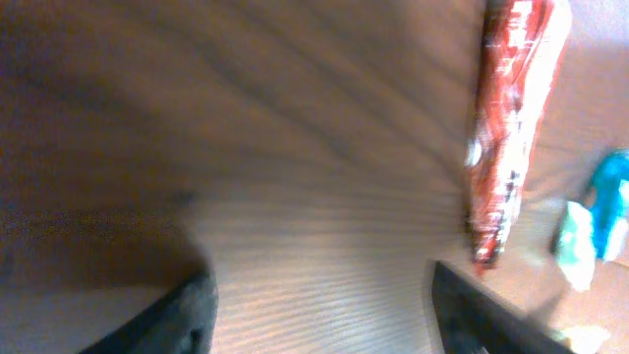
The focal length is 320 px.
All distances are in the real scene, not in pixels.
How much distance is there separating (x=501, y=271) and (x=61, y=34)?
324mm

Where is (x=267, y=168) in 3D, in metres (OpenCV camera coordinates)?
(-0.014, -0.002, 0.099)

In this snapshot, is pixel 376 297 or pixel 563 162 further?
pixel 563 162

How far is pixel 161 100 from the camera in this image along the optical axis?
0.08m

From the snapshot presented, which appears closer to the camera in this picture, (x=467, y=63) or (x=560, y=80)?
(x=467, y=63)

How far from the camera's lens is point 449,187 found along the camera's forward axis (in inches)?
6.98

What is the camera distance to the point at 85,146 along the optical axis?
0.225 ft

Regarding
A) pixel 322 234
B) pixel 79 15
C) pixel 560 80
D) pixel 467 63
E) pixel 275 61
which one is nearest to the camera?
pixel 79 15

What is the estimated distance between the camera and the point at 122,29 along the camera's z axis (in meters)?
0.07

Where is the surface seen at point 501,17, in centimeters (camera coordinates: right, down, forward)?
(9.1, -7.6, 15.2)

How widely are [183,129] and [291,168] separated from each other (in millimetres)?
37

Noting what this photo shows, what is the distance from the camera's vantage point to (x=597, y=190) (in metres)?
0.41

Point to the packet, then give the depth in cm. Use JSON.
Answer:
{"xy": [511, 118], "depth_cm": 17.2}

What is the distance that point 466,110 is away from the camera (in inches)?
6.52

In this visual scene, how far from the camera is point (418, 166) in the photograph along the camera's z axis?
0.15 meters

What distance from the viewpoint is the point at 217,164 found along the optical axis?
0.291 ft

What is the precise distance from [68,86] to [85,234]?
1.31 inches

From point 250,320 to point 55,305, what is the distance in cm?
5.8
